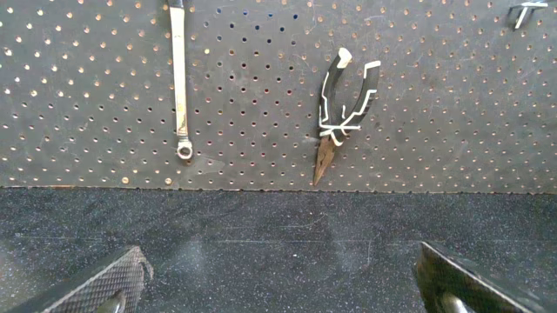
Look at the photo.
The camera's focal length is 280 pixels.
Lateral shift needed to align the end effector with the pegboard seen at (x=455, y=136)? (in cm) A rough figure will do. For the pegboard seen at (x=455, y=136): 22 centimeters right.
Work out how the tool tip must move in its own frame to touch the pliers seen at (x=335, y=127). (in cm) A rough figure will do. The gripper should go 6 centimeters right, 4 centimeters down and 24 centimeters forward.
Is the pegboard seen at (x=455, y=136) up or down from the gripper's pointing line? It's down.
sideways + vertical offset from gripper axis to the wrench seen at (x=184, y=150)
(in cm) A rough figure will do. To line the gripper up with the wrench seen at (x=184, y=150) in its own frame, it should move 12 centimeters left and 7 centimeters down.
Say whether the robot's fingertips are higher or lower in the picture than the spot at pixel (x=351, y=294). The robot's fingertips are higher in the picture.
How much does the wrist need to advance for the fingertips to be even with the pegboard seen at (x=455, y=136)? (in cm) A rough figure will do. Roughly 28 centimeters.
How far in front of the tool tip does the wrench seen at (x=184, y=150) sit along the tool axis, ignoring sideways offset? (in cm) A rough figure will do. I'd say 23 centimeters.
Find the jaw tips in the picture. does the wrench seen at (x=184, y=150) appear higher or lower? In the picture, the wrench seen at (x=184, y=150) appears higher than the jaw tips.
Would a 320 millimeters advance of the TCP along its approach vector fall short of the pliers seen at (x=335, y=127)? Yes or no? no
